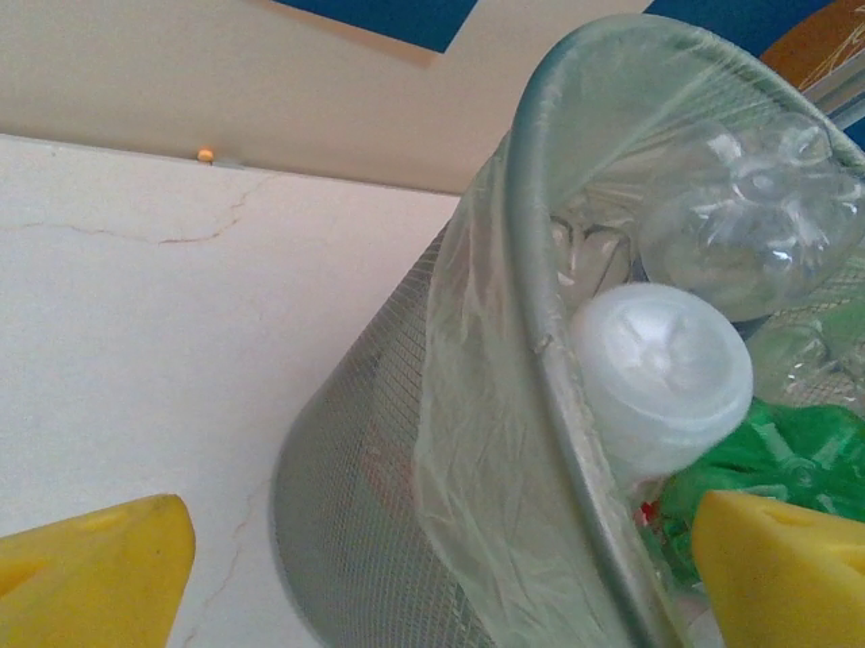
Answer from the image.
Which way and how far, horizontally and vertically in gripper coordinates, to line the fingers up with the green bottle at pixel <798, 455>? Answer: It's 11.2 centimeters right and 3.7 centimeters down.
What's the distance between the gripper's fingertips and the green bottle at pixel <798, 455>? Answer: Estimated at 13.3 centimeters.
